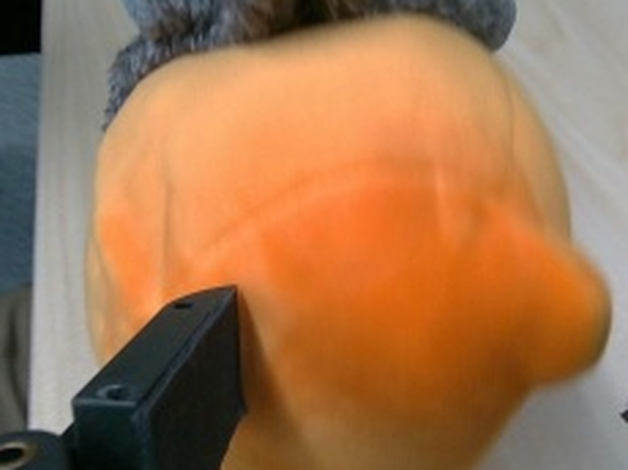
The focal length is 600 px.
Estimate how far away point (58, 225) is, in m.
0.24
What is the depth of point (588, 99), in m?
0.27
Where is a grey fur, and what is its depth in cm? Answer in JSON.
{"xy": [203, 1], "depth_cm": 14.0}
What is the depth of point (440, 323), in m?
0.11
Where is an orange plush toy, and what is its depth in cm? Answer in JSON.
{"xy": [329, 173], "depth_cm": 11.0}
